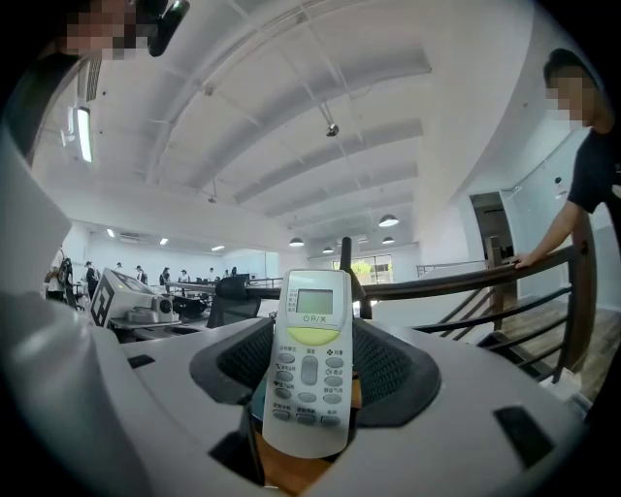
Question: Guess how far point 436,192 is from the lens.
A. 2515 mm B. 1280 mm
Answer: A.

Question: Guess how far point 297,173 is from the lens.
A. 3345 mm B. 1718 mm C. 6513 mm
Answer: A.

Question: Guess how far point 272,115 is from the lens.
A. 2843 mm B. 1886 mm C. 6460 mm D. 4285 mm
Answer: B.

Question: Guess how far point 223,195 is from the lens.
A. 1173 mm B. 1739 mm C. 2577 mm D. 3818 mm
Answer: D.

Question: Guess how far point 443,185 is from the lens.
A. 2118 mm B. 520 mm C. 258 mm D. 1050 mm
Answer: A.

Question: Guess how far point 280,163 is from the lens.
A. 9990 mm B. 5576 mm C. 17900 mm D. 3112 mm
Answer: D.

